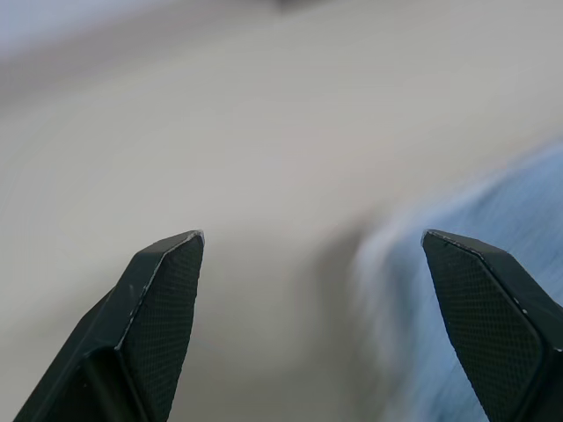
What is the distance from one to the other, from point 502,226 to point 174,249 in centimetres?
12.7

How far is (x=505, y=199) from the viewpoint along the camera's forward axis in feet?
0.476

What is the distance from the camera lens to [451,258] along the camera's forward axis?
86 millimetres

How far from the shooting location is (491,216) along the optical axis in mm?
142

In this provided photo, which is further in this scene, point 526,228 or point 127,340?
point 526,228

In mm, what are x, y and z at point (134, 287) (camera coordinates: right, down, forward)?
(-28, 14, 65)

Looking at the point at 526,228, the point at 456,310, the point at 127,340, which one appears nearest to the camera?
the point at 127,340

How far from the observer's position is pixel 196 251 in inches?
3.80

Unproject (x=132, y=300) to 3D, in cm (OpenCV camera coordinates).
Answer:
(-2.7, 1.6, 6.3)

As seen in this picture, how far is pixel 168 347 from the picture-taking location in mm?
72

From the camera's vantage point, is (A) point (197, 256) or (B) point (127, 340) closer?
(B) point (127, 340)

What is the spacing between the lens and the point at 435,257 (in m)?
0.096

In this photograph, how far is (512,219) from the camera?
0.139 metres

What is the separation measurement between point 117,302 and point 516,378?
0.074 meters

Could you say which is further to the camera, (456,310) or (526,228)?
(526,228)

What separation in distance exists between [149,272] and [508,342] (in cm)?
7.0

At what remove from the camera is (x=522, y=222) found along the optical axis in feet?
0.453

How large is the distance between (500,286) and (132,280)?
0.237 ft

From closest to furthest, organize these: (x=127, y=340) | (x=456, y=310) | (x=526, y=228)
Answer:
(x=127, y=340), (x=456, y=310), (x=526, y=228)

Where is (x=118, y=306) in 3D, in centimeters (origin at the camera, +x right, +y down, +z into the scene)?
(-2.9, 1.7, 6.2)

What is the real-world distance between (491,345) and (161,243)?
77mm

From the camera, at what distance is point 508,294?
0.215 feet
